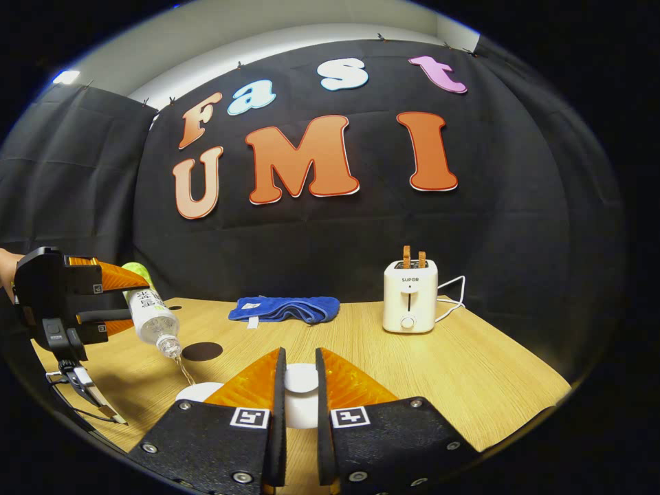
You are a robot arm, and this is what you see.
camera distance the point at 148,219 minus the point at 355,190: 18 cm
depth to the white lid @ 302,379: 11 cm
sensor-to-point at 290,404 distance: 8 cm
measured depth of the point at 263,334: 47 cm
distance from camera to the point at 227,389: 8 cm
depth order the point at 205,300 vs the point at 314,108 - farther: the point at 205,300
spatial distance the point at 205,300 to the white lid @ 302,379: 83 cm
